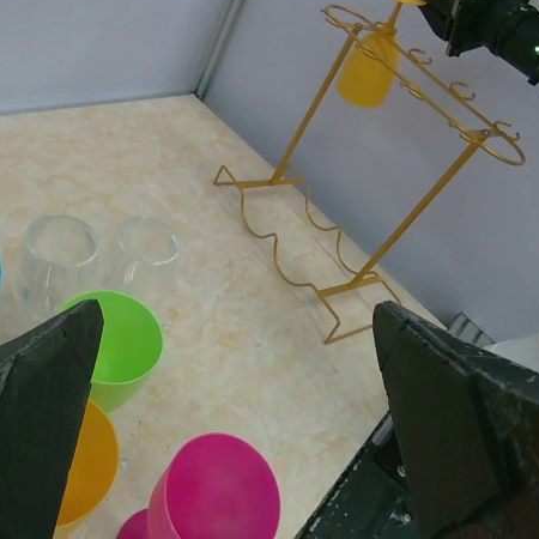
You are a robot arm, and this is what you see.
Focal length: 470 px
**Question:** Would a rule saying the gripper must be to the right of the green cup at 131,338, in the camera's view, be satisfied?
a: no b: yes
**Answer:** b: yes

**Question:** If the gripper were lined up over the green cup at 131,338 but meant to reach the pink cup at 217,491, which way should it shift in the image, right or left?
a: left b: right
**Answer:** b: right

